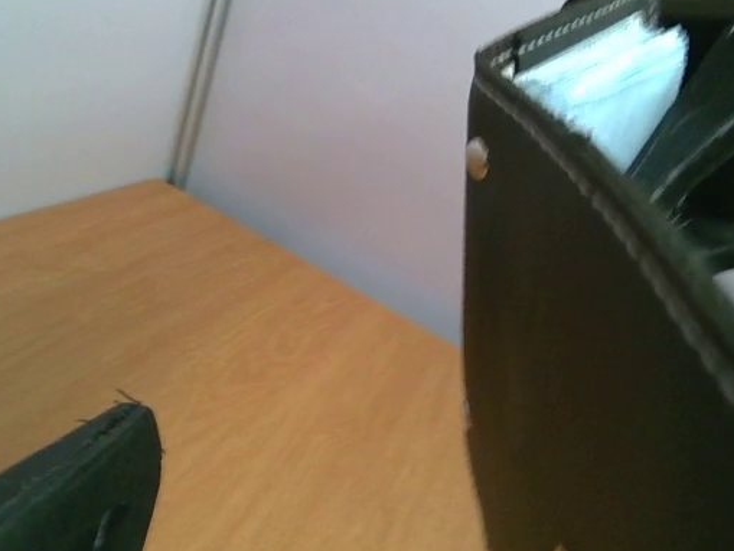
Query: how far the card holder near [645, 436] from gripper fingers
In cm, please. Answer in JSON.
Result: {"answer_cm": 5.1}
